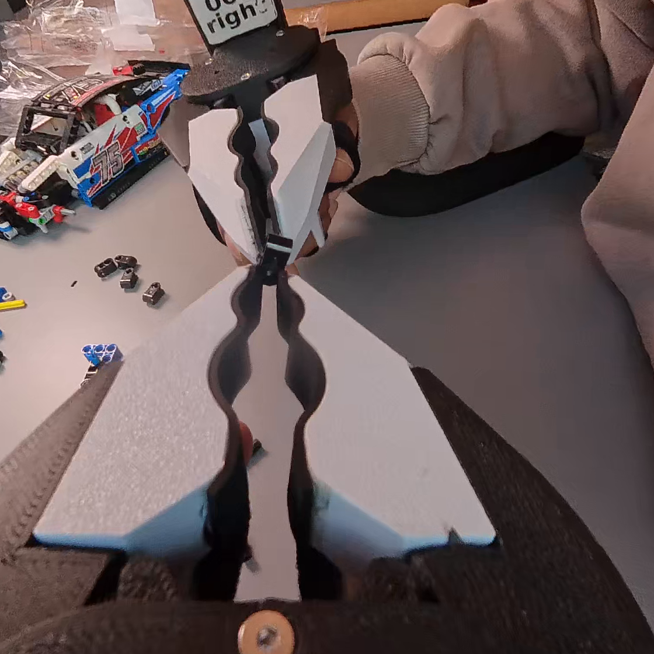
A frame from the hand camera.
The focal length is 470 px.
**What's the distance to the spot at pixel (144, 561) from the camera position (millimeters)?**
59 millimeters

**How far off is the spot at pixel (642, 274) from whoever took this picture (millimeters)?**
248 millimeters

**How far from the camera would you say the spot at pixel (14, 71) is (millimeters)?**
506 millimeters

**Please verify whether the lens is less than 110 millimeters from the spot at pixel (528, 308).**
No

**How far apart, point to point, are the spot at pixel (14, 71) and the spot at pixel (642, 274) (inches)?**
25.3 inches

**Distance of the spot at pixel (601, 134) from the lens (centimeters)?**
35.5 centimeters

